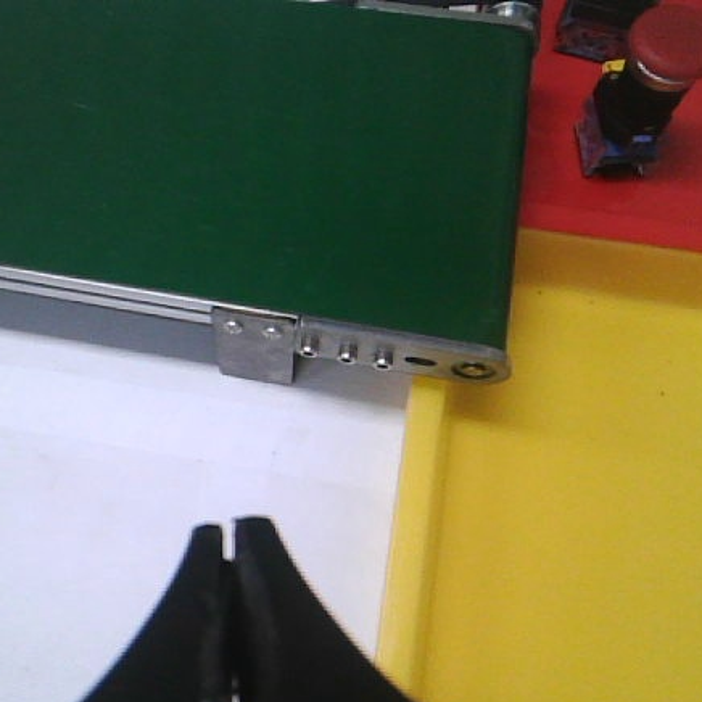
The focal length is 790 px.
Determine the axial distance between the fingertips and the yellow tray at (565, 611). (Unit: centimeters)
16.0
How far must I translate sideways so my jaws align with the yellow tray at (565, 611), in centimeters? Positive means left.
-13.1
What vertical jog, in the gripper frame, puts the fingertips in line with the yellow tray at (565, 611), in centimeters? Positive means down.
12.9
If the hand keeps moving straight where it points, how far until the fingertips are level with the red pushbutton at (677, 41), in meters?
0.238
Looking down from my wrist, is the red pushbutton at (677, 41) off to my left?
No.
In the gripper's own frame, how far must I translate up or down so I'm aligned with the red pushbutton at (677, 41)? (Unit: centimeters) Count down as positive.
-8.2
